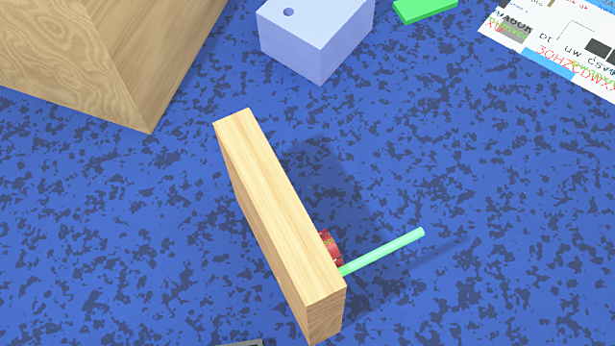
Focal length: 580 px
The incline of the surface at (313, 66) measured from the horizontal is 90 degrees.
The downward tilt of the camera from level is 63 degrees.
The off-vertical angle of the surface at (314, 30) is 90 degrees.
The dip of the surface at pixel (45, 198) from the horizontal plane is 0 degrees.
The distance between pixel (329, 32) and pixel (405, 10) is 12.3 centimeters.
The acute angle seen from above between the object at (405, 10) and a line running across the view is 24 degrees.
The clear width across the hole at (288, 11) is 1.1 centimeters.
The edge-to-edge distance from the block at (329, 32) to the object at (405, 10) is 3.5 centimeters.
